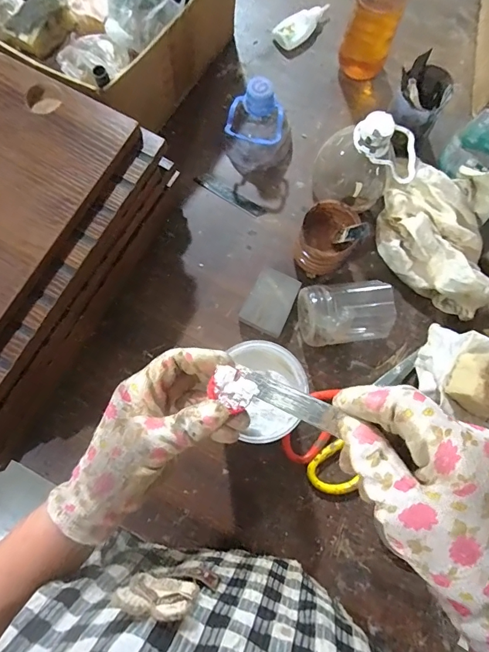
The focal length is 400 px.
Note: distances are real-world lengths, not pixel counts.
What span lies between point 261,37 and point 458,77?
0.27 m

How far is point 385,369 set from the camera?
477 mm

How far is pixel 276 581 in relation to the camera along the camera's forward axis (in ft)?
0.97

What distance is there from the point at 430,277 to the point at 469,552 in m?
0.34

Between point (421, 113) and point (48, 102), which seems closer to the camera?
point (48, 102)

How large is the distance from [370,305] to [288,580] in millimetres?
268

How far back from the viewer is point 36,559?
10.51 inches

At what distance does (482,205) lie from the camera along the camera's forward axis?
468 millimetres

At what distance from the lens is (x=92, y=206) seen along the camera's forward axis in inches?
14.51

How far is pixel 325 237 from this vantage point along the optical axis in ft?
1.52

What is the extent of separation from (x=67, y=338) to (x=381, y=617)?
1.438 ft

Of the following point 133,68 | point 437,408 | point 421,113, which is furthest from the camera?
point 421,113

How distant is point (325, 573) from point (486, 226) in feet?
1.48

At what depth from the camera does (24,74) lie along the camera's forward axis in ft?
1.26

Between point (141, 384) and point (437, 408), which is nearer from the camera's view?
point (437, 408)

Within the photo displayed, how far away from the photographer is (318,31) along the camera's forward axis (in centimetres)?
56.2

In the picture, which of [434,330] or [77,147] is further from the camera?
[434,330]

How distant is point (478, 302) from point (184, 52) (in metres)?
0.44

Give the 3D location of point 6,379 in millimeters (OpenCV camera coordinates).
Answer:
(-205, 46, 349)

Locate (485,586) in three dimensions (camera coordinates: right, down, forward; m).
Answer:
(0.112, 0.121, 0.188)

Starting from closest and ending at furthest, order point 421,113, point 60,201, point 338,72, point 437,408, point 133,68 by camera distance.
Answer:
1. point 437,408
2. point 60,201
3. point 133,68
4. point 421,113
5. point 338,72

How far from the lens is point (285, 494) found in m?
0.45

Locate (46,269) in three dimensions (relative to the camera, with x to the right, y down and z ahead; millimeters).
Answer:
(-173, -49, 353)
